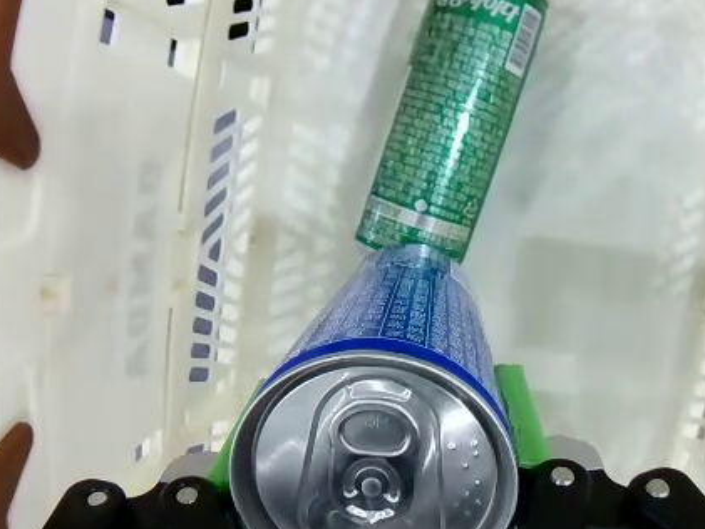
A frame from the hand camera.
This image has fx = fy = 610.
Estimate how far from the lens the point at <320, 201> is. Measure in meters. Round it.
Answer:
approximately 0.30 meters
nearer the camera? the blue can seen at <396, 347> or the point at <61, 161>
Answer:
the blue can seen at <396, 347>
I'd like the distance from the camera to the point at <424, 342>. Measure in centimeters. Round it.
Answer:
approximately 12 centimeters
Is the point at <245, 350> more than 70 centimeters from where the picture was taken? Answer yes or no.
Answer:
no
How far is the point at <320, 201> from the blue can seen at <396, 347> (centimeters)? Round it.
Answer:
approximately 20 centimeters
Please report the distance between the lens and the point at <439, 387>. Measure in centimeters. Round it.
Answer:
approximately 11 centimeters
